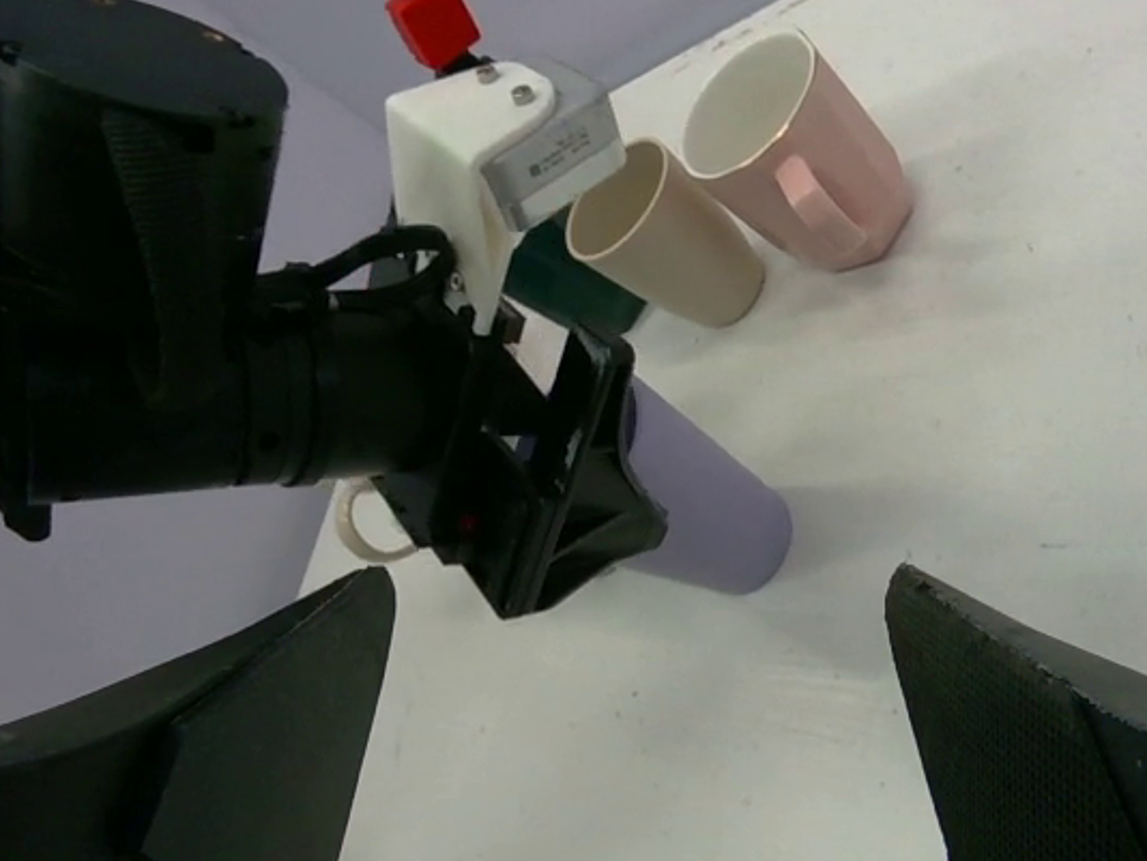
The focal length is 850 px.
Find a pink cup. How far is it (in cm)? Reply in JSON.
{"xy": [785, 144], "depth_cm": 37.7}
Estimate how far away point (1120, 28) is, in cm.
40.3
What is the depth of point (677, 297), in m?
0.49
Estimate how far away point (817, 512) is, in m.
0.42
